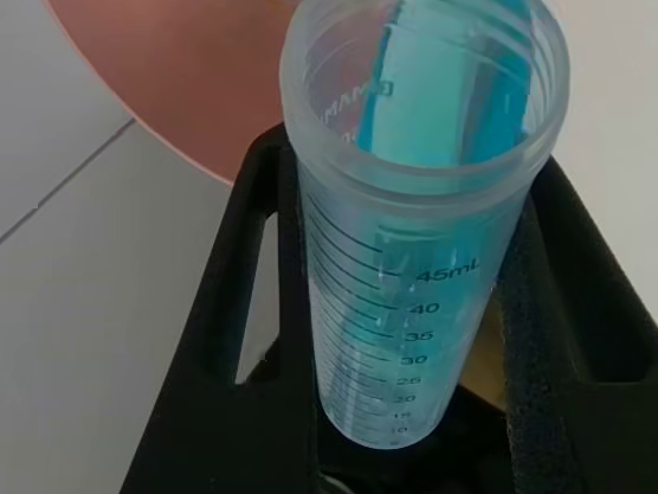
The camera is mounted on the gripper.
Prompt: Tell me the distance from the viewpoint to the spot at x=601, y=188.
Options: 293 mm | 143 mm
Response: 293 mm

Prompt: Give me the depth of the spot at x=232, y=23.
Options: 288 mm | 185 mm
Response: 288 mm

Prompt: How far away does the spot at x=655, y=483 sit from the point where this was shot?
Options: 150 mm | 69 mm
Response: 69 mm

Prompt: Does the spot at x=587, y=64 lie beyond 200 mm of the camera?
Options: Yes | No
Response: Yes

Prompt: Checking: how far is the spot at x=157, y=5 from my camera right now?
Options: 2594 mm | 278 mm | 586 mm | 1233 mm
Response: 278 mm

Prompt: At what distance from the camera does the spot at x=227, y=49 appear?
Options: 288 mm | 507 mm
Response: 288 mm

